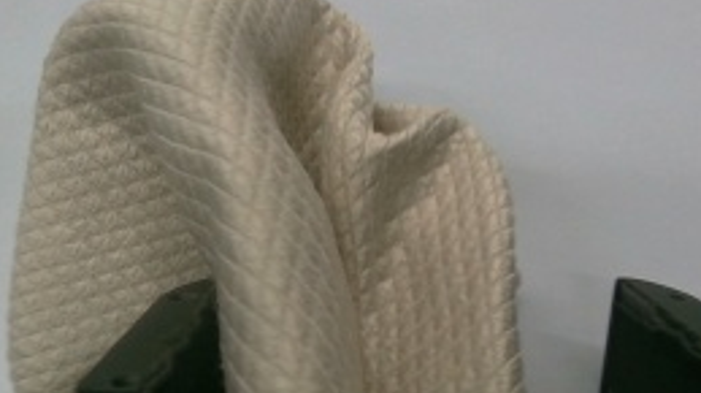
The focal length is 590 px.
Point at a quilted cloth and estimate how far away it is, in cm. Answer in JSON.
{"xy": [228, 169], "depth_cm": 8.2}
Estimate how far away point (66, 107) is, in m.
0.097
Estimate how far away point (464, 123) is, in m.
0.111
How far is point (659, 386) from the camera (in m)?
0.084
